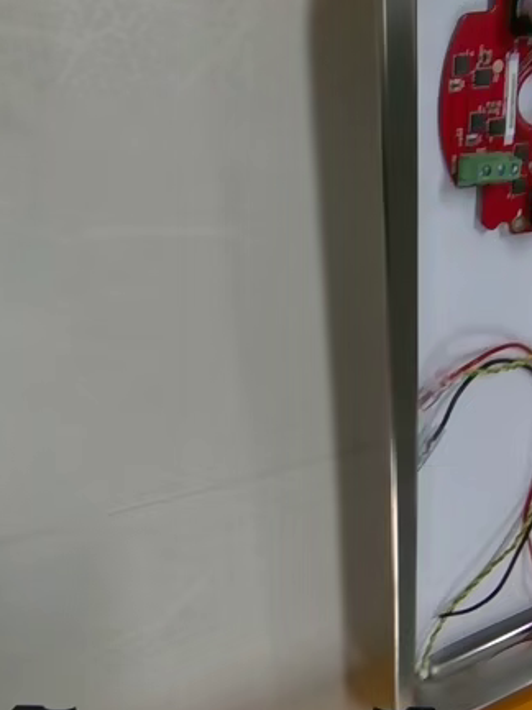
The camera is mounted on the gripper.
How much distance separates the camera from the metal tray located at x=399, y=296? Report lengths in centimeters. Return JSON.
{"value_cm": 21.0}
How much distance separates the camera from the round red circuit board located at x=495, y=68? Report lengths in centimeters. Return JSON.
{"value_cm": 22.4}
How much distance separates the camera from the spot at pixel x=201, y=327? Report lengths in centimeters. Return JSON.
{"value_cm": 21.7}
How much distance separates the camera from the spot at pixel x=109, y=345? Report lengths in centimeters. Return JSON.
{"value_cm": 20.5}
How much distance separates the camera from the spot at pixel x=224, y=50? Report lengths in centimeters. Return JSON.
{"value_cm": 19.4}
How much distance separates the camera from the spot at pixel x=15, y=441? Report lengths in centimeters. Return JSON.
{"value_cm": 20.1}
